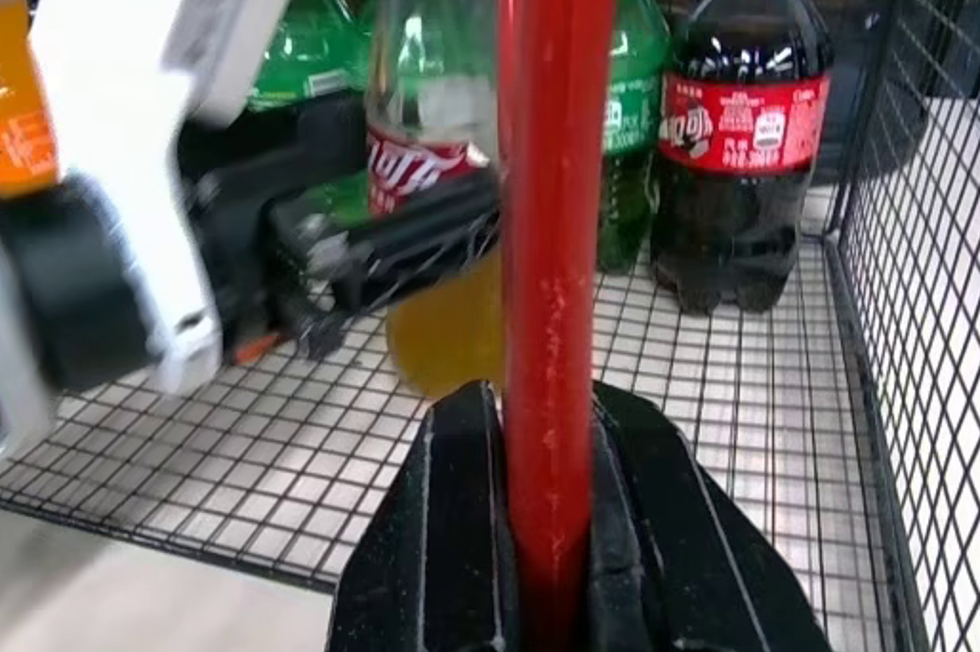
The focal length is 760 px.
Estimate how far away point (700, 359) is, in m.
0.301
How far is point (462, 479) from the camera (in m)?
0.072
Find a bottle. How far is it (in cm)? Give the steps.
Pixel: (746, 86)
Endpoints: (666, 90), (823, 110)
Apparent span = √((823 − 666)² + (110 − 90)²) = 158 px
Real span ≈ 5.7 cm
Distance from the camera = focal length × real span / apparent span = 760 × 5.7 / 158 = 27.4 cm
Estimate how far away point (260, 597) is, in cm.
21.7
